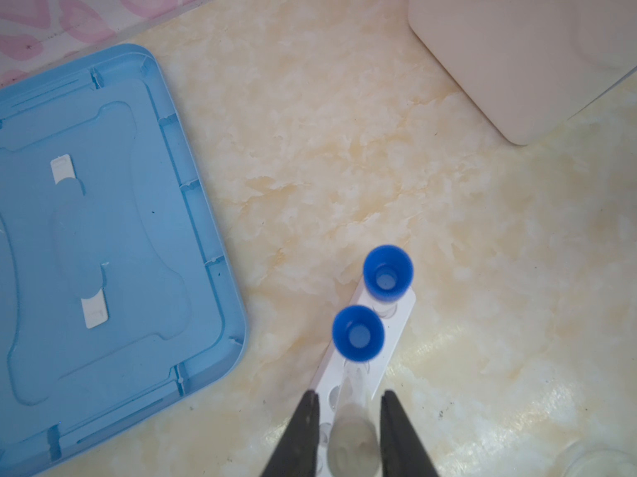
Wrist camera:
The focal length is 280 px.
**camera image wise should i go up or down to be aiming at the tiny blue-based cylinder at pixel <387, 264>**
up

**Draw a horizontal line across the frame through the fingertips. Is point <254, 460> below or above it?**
Below

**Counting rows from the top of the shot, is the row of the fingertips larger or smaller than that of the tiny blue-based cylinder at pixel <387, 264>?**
Larger

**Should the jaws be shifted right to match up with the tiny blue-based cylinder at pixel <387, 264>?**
Yes

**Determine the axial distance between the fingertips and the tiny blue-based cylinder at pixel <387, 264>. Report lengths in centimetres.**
1.4

